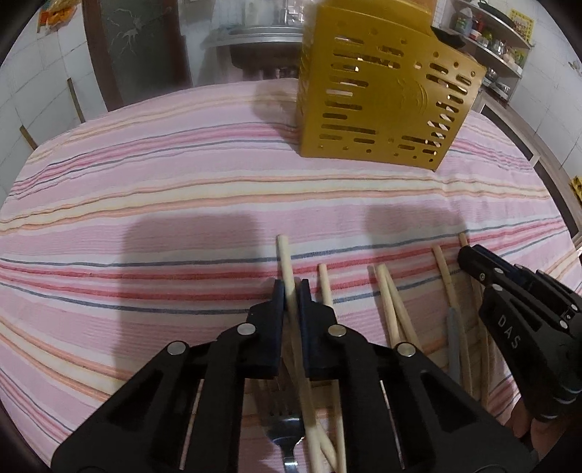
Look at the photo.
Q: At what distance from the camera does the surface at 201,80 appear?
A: 108.2cm
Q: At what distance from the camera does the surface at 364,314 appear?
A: 11.7cm
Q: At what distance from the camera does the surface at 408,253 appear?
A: 13.8cm
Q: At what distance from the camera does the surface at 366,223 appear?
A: 14.9cm
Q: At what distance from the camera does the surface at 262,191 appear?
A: 15.9cm
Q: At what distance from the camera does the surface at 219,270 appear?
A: 12.6cm
